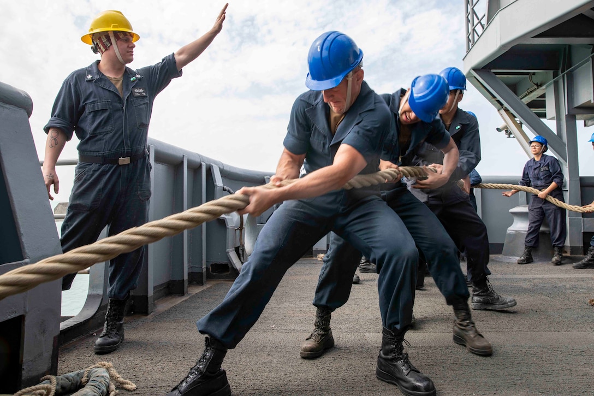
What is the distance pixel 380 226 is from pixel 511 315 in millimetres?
1651

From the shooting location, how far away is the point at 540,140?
18.8ft

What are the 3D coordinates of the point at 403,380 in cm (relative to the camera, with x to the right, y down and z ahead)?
(44, 76, 173)

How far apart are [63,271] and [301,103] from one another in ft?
4.13

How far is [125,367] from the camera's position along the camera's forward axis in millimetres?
1972

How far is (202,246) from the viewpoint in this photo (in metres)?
4.06

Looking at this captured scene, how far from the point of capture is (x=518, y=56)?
6523 mm

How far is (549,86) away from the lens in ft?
21.6

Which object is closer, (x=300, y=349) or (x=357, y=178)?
(x=357, y=178)

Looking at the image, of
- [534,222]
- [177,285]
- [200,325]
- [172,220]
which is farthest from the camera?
[534,222]

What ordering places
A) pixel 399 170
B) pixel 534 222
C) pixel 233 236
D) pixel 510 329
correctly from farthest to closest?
pixel 534 222 > pixel 233 236 > pixel 510 329 > pixel 399 170

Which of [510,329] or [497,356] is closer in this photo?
[497,356]

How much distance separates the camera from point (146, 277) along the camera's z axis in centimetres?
296

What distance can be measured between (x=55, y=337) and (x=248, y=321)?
832 mm

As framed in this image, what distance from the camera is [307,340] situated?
85.4 inches

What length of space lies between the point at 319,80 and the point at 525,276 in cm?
368

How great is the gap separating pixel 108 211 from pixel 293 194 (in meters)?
1.26

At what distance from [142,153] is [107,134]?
21 centimetres

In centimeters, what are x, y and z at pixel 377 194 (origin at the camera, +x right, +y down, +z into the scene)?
(41, -2, 211)

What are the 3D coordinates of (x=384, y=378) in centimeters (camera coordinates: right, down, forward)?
(39, 80, 183)

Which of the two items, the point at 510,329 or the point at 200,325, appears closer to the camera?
the point at 200,325

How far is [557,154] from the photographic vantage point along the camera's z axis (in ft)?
19.5

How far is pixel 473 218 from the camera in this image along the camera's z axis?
2.91 meters
